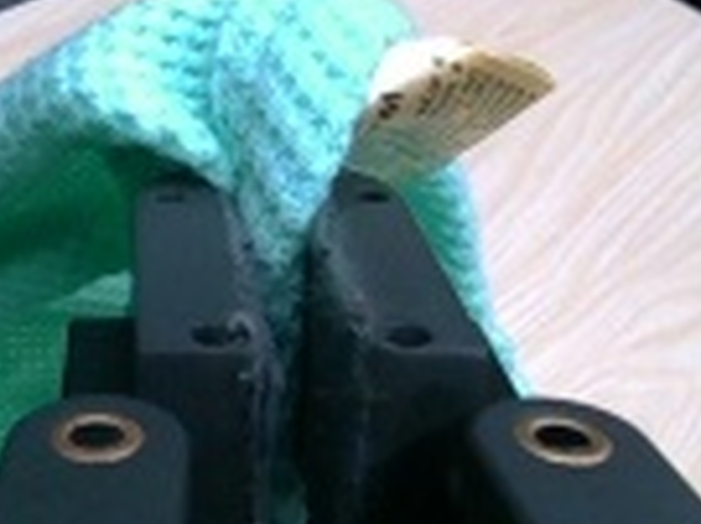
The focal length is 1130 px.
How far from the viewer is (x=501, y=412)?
0.078m

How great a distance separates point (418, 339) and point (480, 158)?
19.87 inches

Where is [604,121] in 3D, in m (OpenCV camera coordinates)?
(0.132, -0.075, 0.625)

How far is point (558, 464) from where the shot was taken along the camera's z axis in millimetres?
73

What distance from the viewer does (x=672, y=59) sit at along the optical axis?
2.242ft

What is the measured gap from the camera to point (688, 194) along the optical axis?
0.599 metres

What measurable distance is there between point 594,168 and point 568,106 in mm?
50

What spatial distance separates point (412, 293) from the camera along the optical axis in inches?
3.42

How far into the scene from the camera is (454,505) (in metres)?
0.078

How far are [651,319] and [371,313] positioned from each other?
1.522 feet

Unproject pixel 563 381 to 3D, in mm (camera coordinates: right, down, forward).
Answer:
(85, 48, 489)

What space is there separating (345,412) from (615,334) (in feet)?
1.466

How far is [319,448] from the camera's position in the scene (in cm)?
9.2

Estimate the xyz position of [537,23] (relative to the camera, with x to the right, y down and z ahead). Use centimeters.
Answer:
(10.7, -14.1, 68.0)

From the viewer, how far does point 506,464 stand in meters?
0.072

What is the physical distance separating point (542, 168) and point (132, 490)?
53.4 centimetres

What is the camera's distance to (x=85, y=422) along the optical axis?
7.1 centimetres
